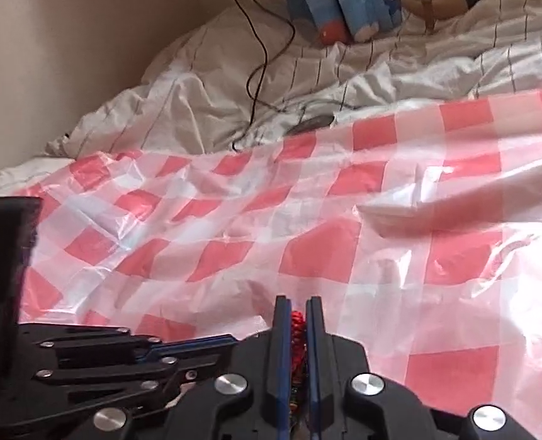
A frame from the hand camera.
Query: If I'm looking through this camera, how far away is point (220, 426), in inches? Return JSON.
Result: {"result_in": 2.8}
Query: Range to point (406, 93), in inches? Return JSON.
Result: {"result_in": 21.4}
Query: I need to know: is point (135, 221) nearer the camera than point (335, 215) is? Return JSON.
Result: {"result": false}
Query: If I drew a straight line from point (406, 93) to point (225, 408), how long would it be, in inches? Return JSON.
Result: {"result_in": 22.3}
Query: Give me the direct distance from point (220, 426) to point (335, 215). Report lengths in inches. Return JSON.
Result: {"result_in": 10.5}
